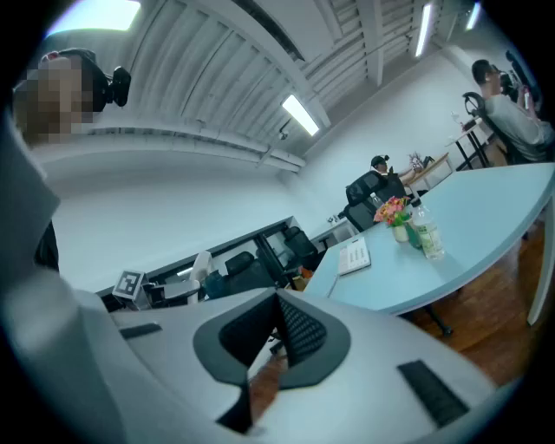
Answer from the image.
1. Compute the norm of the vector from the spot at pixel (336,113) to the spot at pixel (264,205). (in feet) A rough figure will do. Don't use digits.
Nine feet.
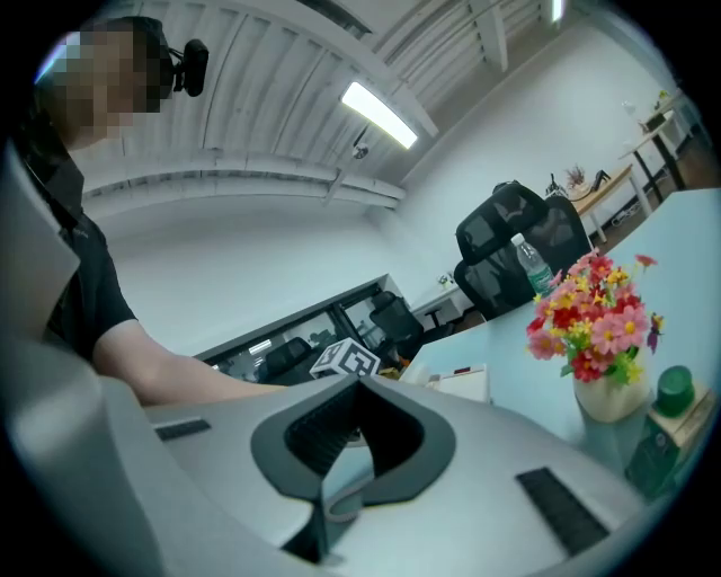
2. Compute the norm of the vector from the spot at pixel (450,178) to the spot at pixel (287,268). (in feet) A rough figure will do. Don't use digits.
Eight feet.
